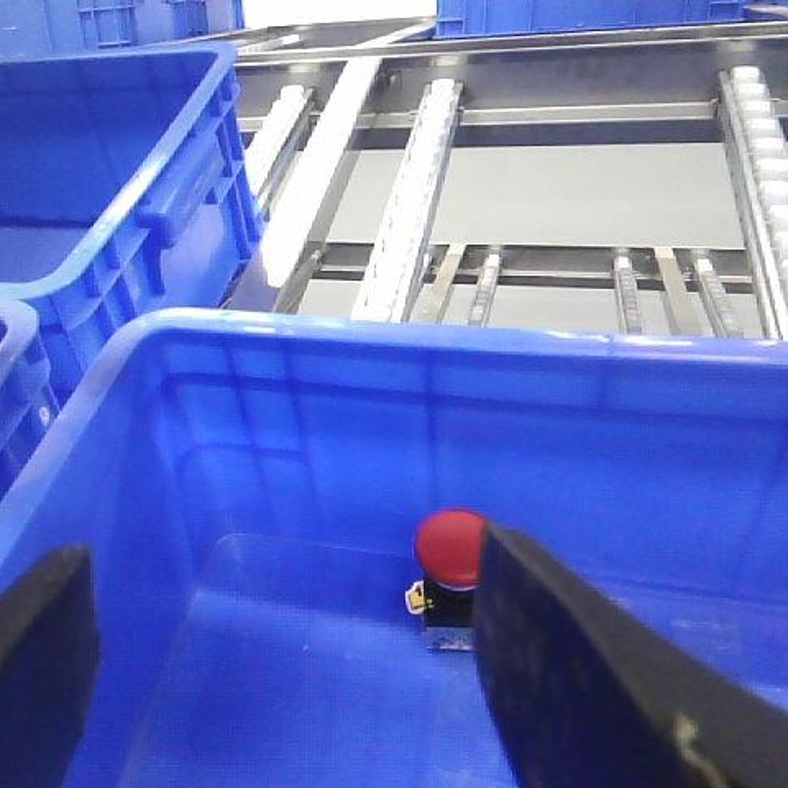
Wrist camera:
How far ahead of your fingertips is the red button at [448, 534], counting only the way the gripper faces?
(a) 15 in
(b) 8 in
b
Please say if the red button at [448, 534] is on the left or right of the tool.
(a) left
(b) right
b
